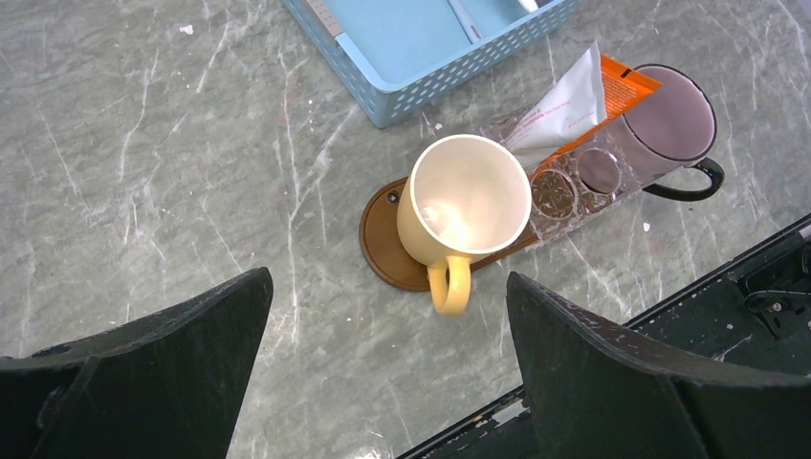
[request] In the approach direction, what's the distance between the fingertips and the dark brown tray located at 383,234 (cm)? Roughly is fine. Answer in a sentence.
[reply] In the gripper's forward direction, the gap from the tips to the dark brown tray located at 383,234 measures 14 cm.
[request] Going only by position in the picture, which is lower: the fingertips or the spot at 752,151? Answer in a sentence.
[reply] The fingertips are lower in the picture.
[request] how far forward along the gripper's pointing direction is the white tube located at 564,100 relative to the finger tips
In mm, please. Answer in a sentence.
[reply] Looking down the gripper's axis, the fingertips are behind the white tube located at 564,100 by 141 mm.
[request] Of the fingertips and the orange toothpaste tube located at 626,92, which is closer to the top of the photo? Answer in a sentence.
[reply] The orange toothpaste tube located at 626,92 is nearer the top of the photo than the fingertips.
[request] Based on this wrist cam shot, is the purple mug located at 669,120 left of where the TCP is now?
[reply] Nope
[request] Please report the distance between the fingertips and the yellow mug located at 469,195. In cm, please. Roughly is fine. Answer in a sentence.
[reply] Distance from the claw tips to the yellow mug located at 469,195 is estimated at 19 cm.
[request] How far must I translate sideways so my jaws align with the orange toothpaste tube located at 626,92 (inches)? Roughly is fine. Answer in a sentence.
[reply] Measured left/right from the fingertips, the orange toothpaste tube located at 626,92 sits 6 in right.
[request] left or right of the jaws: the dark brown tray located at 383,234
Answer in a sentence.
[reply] Relative to my fingers, the dark brown tray located at 383,234 is on my left.
